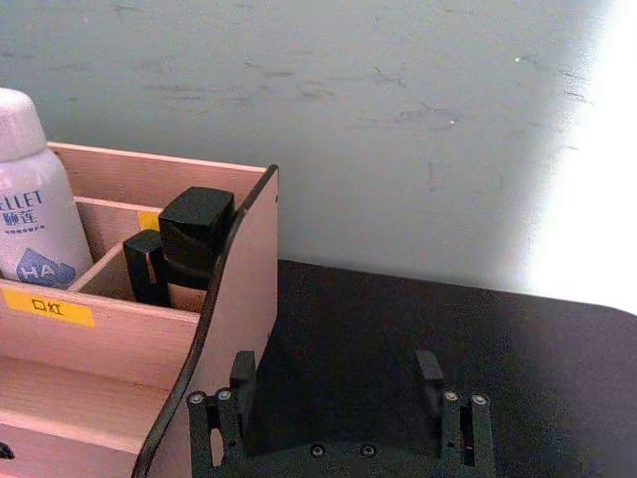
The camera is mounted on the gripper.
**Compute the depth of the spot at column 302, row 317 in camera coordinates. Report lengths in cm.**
Depth: 34.0 cm.

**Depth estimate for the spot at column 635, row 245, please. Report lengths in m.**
Somewhere near 0.355 m.

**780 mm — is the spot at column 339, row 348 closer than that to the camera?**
Yes

